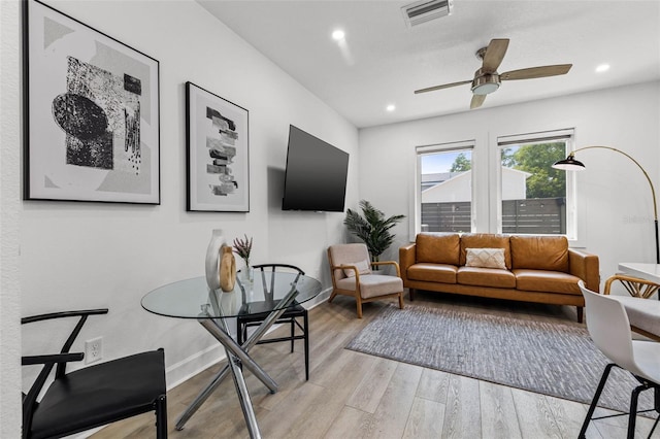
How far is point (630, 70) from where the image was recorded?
10.5 feet

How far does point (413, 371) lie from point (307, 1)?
297 cm

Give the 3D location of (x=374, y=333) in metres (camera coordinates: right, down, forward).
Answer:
(0.46, 1.16, 2.83)

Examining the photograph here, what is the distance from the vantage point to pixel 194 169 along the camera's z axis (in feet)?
6.92

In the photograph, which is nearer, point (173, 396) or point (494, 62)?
point (173, 396)

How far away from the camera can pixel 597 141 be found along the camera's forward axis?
3730mm

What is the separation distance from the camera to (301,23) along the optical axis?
94.3 inches

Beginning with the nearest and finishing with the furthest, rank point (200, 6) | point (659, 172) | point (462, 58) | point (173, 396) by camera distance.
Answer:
1. point (173, 396)
2. point (200, 6)
3. point (462, 58)
4. point (659, 172)

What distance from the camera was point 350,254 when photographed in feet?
13.0

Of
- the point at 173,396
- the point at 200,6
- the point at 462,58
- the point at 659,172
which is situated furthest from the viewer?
the point at 659,172

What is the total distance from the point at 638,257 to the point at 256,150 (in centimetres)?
485

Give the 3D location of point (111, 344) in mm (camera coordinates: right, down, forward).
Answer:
(-1281, 736, 1636)

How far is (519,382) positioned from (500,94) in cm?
358

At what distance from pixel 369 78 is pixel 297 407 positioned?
11.1 feet

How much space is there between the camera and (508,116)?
420cm

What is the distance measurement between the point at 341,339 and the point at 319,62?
2897 mm

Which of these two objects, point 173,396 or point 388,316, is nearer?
point 173,396

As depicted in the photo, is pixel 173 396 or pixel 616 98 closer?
pixel 173 396

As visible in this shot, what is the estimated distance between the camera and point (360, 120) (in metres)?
4.79

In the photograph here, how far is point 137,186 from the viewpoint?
1761mm

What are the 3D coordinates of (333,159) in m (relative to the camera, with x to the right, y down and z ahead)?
(0.05, -0.80, 3.70)

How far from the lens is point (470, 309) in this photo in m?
3.56

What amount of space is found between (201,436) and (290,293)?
34.9 inches
